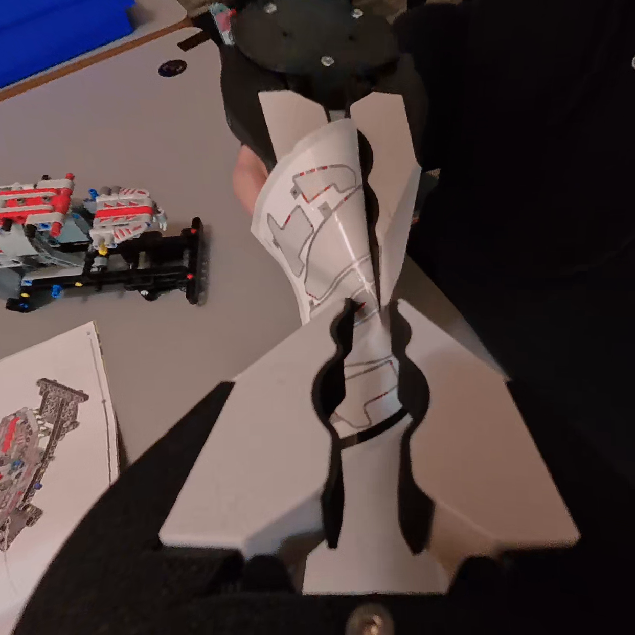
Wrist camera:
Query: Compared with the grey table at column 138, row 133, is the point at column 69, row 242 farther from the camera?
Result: nope
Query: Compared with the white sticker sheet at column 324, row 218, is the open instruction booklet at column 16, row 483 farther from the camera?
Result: yep
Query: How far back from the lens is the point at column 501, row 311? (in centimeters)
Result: It's about 24.9 centimeters away.
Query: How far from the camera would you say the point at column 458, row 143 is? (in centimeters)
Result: Somewhere near 24.5 centimeters.
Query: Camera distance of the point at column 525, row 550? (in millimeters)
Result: Somewhere near 57 millimeters.
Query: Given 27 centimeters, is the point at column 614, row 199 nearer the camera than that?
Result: yep
